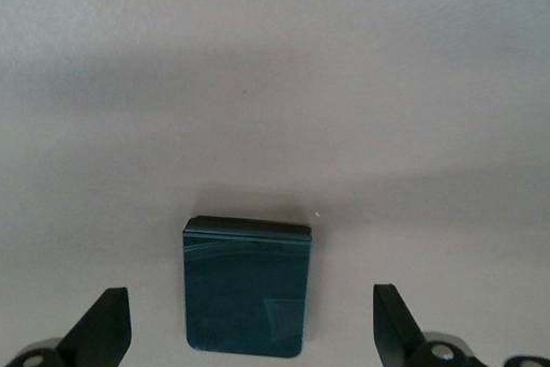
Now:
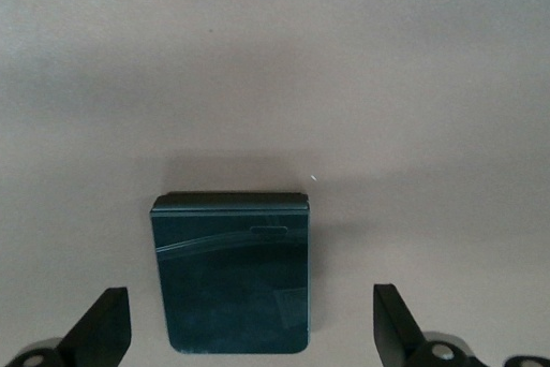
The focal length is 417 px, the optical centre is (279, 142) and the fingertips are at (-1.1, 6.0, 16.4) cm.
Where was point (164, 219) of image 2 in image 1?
[193, 238]
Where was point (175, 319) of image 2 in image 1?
[193, 319]
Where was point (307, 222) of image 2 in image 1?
[309, 250]
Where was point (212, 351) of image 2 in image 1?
[221, 350]
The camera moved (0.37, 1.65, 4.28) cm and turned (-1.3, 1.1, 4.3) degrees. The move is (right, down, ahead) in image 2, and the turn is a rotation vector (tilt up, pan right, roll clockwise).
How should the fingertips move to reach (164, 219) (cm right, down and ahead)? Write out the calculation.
Same point in image 1: (193, 238)
Lens distortion: small
Corrected for the turn = (193, 238) rotated by (1.3, -1.1, -4.3) degrees = (192, 235)
Shift in x = 192 − 164 = 28 px
Pixels from centre = 192 − 279 = -87 px
Depth = (focal length × move right − pixels from centre × move ahead) / shift = (417 × 0.37 − (-87) × 4.28) / 28 = (154.29 − (-372.36)) / 28 = 526.65 / 28 = 18.8 cm
Right of the camera = (x − centre x) × depth / focal length = (164 − 279) × 18.8 / 417 = -5.2 cm
Down from the camera = (y − centre y) × depth / focal length = (219 − 142) × 18.8 / 417 = 3.5 cm
From the fingertips = (right, down, depth) − fingertips = (-5.2, 3.5, 18.8) − (-1.1, 6.0, 16.4) = (-4.1, -2.5, 2.4) cm
Would the fingertips close on that exact spot? no
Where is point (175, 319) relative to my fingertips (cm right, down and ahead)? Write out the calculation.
Same point in image 1: (193, 319)
Lens distortion: small
Corrected for the turn = (193, 319) rotated by (1.3, -1.1, -4.3) degrees = (199, 315)
Shift in x = 199 − 175 = 24 px
Pixels from centre = 199 − 279 = -80 px
Depth = (focal length × move right − pixels from centre × move ahead) / shift = (417 × 0.37 − (-80) × 4.28) / 24 = (154.29 − (-342.4)) / 24 = 496.69 / 24 = 20.7 cm
Right of the camera = (x − centre x) × depth / focal length = (175 − 279) × 20.7 / 417 = -5.2 cm
Down from the camera = (y − centre y) × depth / focal length = (319 − 142) × 20.7 / 417 = 8.8 cm
From the fingertips = (right, down, depth) − fingertips = (-5.2, 8.8, 20.7) − (-1.1, 6.0, 16.4) = (-4.1, 2.8, 4.3) cm
Would the fingertips close on that exact spot? no
